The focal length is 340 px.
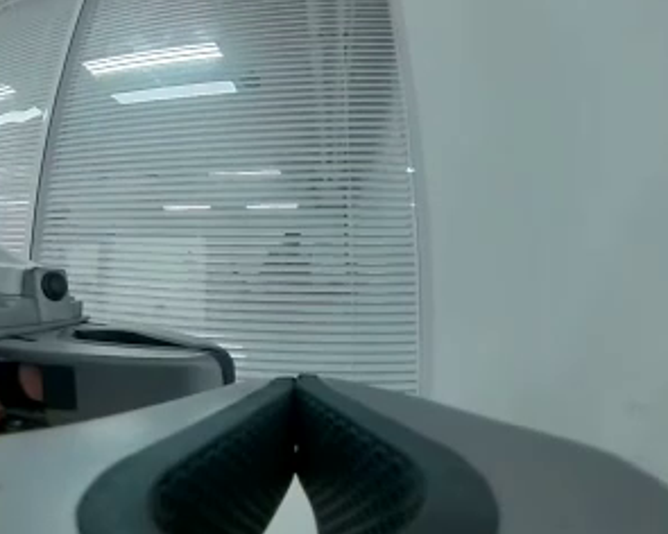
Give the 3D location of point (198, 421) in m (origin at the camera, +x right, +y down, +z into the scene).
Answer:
(-0.031, 0.038, 0.076)

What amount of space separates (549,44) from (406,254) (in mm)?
555

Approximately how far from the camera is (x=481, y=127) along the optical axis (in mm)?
784

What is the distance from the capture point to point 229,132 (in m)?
0.800

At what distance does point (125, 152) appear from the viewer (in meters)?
0.793

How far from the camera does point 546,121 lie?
62.2 cm

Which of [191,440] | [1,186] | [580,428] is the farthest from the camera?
[1,186]

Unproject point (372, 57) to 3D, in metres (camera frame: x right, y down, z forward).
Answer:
(0.114, -0.553, 0.807)

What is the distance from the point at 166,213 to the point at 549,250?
890 millimetres

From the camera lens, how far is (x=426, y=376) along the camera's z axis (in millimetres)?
819

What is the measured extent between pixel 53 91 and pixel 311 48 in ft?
2.734

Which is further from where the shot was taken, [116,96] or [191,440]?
[116,96]

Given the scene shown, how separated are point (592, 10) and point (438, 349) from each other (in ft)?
2.475

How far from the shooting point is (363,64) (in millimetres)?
807

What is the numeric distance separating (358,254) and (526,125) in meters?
0.490

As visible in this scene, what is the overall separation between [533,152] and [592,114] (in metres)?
0.191

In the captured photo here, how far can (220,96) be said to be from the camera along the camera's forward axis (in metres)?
0.799

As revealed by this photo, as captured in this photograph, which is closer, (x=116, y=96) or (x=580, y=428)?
(x=580, y=428)

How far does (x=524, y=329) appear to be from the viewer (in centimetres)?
73.7

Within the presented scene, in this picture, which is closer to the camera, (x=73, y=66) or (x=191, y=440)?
(x=191, y=440)

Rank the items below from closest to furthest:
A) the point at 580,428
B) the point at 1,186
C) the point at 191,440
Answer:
1. the point at 191,440
2. the point at 580,428
3. the point at 1,186

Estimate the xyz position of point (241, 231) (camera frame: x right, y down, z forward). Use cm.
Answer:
(-22.3, -8.1, 80.2)

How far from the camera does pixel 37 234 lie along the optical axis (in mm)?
778
